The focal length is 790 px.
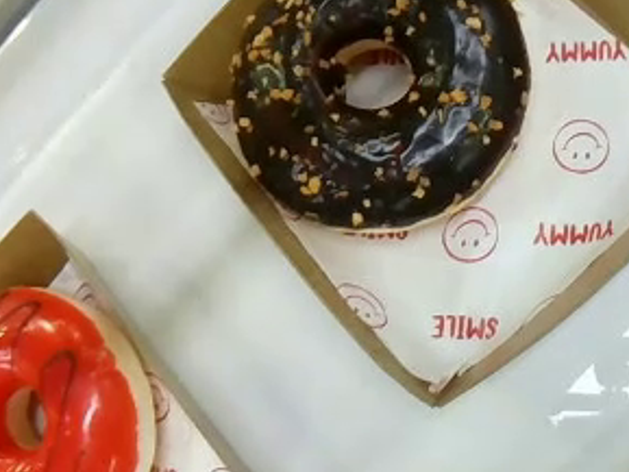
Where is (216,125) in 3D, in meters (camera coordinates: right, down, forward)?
(-0.032, -0.036, 0.252)

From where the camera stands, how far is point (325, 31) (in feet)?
0.751

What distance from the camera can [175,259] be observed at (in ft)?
0.906

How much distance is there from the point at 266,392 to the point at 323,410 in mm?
20

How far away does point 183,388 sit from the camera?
0.877ft

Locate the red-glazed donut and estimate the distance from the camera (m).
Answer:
(40,418), 0.273 m

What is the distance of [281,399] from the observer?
257mm

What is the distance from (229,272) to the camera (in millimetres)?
269

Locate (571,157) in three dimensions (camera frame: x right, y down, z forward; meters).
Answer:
(0.078, -0.024, 0.232)

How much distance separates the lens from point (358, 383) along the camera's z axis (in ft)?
0.817

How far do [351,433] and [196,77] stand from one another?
12.6 centimetres

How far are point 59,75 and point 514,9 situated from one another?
0.183 m

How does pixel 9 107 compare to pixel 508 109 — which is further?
pixel 9 107

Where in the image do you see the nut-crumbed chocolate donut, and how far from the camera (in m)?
[379,83], 0.239 m

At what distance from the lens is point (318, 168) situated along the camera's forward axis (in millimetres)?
226

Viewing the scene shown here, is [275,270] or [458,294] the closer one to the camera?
[458,294]

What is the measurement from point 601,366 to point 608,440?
0.023 metres

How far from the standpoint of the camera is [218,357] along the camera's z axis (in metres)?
0.266

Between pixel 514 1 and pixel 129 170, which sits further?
pixel 129 170
